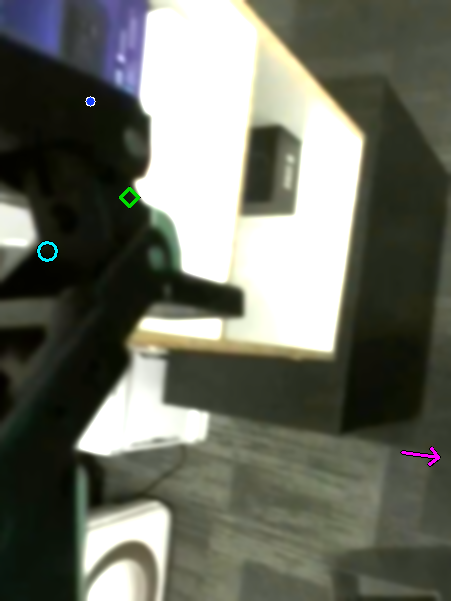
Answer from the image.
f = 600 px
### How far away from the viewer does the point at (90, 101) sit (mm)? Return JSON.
{"estimate_mm": 100}

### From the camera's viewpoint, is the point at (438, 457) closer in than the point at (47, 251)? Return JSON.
{"estimate": false}

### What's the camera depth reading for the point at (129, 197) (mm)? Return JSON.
{"estimate_mm": 113}

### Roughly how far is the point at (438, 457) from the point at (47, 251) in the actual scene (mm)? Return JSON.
{"estimate_mm": 1200}

